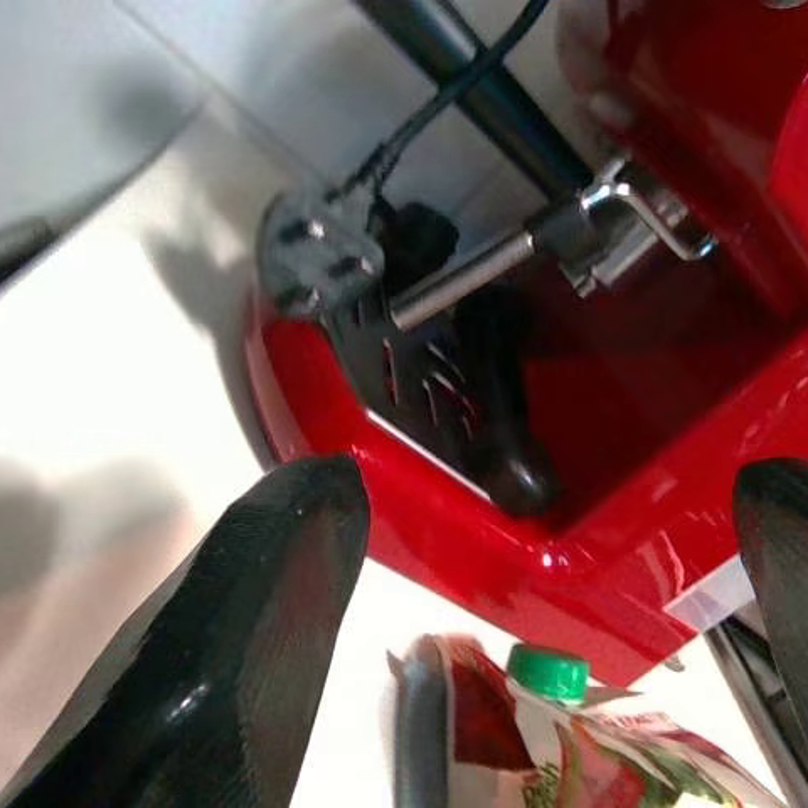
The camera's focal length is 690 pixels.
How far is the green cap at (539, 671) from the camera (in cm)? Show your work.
Actual span ≈ 3.1 cm
Edge pixels: (507, 664), (586, 682)
Span in the image = √((586 - 507)² + (682 - 664)²) = 81 px
Depth = focal length × actual span / span in the image = 690 × 3.1 / 81 = 26.4 cm
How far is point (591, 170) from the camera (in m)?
0.271
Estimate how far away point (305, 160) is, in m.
0.398
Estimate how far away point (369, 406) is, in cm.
26.0
